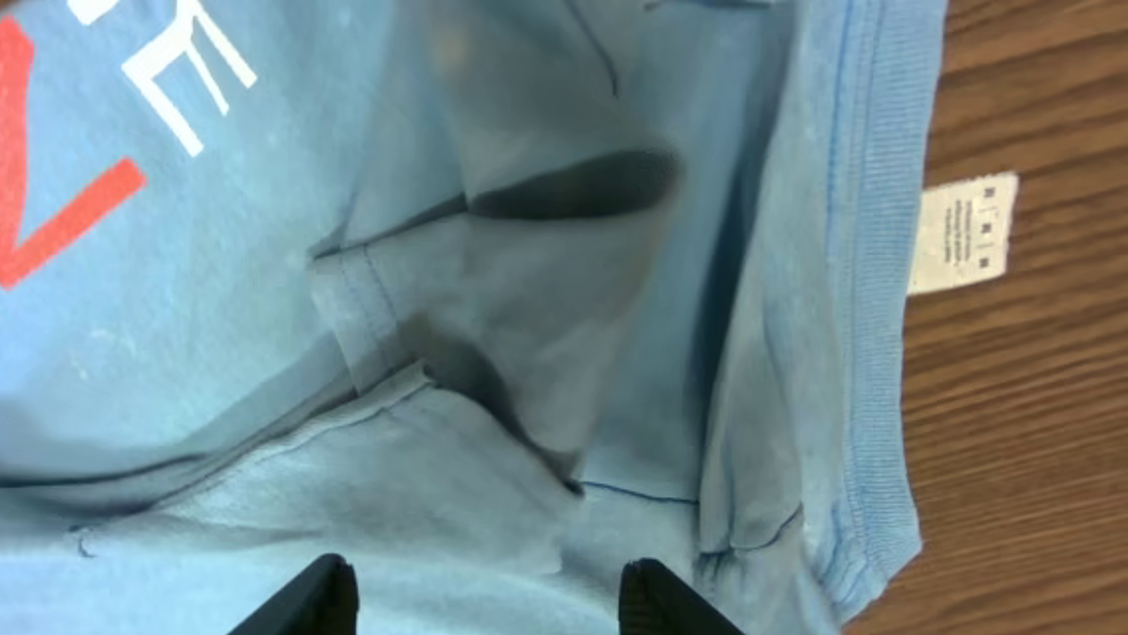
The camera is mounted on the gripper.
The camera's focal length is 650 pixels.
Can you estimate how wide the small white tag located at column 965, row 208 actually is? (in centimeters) 2.3
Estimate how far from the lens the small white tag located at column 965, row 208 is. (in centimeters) 15.5
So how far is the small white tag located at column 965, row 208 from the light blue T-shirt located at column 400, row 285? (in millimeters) 139
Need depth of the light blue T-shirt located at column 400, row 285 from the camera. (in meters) 0.166
